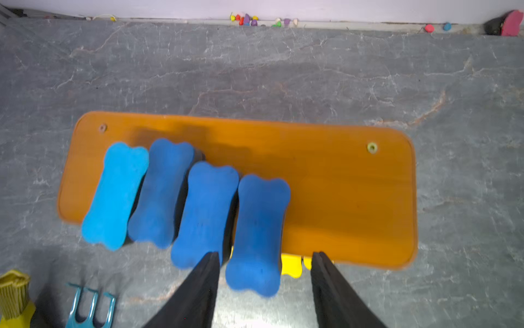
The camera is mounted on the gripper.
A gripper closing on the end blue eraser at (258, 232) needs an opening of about 3.2 cm.
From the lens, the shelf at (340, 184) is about 14.2 cm away.
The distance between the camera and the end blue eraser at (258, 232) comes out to 12.2 cm.
